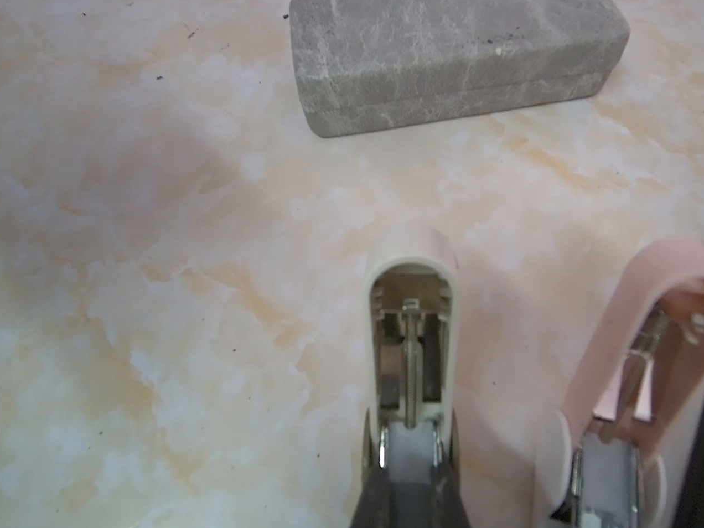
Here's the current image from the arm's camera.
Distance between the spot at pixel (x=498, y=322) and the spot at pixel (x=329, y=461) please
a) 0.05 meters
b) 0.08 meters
b)
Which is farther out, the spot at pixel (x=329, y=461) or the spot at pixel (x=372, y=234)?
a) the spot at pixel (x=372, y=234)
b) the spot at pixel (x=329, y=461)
a)
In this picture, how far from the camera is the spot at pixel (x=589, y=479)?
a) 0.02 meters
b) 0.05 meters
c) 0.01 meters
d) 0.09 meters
d)
